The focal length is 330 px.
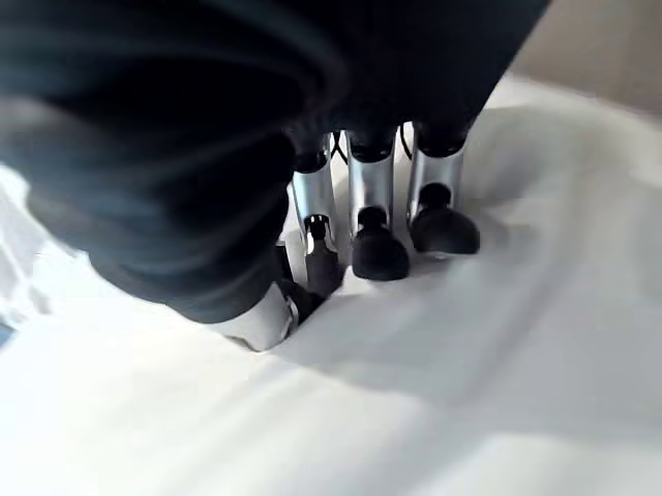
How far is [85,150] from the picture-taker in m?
0.07

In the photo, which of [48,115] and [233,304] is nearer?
[48,115]

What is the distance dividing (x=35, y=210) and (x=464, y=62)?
5.10 inches

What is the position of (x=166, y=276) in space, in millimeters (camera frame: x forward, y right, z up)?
(93, -42, -4)

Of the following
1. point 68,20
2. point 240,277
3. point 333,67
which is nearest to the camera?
point 68,20

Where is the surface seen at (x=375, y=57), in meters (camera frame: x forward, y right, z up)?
(0.100, 0.019, 0.063)

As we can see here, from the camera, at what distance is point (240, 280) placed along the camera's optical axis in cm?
10.2

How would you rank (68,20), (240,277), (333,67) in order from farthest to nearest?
(240,277), (333,67), (68,20)

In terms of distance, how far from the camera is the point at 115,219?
0.302 ft

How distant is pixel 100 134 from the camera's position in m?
0.07

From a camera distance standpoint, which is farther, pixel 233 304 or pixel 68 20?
pixel 233 304

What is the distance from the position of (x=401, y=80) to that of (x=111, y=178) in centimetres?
9.2

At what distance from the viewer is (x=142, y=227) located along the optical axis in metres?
0.10

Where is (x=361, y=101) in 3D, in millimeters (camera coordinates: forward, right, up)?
(93, 13, 46)

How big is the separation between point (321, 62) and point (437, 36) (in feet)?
0.17

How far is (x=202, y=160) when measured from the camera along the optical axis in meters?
0.09

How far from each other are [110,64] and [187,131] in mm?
27

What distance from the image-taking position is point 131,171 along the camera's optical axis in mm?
80

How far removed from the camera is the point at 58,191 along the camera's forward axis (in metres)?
0.08

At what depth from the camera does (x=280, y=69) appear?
0.210ft

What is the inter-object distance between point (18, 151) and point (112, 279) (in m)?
0.05

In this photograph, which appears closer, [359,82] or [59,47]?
[59,47]

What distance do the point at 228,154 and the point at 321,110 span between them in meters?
0.03
